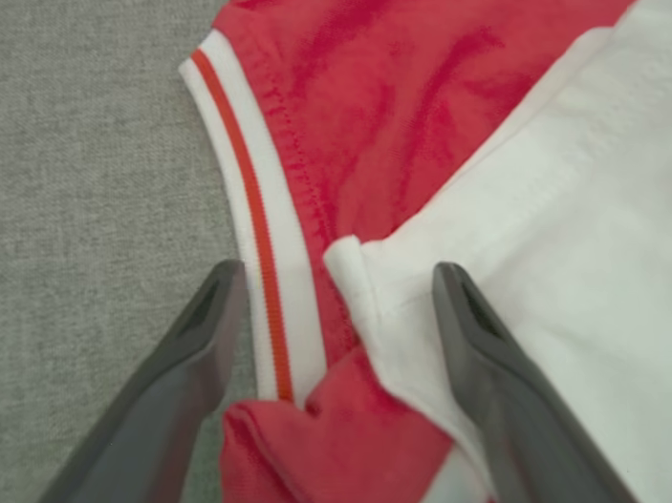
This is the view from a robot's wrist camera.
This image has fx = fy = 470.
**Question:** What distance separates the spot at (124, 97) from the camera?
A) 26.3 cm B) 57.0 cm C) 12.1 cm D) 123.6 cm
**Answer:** C)

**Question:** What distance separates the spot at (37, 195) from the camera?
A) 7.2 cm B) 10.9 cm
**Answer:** B)

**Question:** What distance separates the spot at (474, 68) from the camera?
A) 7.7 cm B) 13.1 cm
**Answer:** B)

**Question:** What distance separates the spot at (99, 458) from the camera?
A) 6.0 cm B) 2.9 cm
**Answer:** A)

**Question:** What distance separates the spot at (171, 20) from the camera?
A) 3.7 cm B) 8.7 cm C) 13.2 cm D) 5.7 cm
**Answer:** C)

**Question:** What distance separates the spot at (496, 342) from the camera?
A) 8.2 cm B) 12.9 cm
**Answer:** A)

